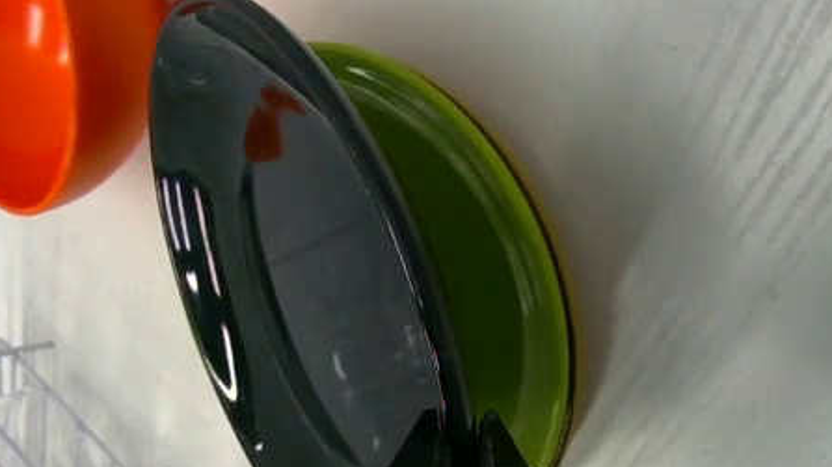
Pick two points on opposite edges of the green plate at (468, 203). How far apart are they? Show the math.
Real size: about 10.4 cm
Edge pixels: (394, 62), (563, 445)
Size in the image = sqrt((563 - 394)^2 + (445 - 62)^2) = 419 px
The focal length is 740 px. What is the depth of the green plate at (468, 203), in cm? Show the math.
Distance = focal length * real size / size in the image = 740 * 10.4 / 419 = 18.4 cm
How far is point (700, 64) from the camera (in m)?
0.155
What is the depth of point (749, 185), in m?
0.155
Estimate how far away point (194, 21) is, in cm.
16.4
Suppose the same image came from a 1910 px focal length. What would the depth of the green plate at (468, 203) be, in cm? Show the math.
Distance = focal length * real size / size in the image = 1910 * 10.4 / 419 = 47.4 cm
